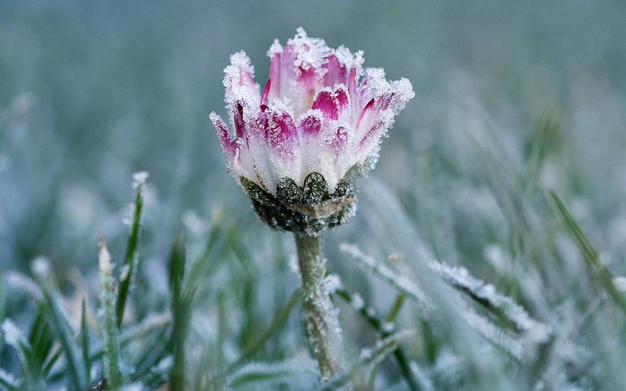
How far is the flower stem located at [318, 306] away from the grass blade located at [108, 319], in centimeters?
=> 1.5 centimeters
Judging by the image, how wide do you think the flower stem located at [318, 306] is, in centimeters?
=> Approximately 0.2 centimeters.
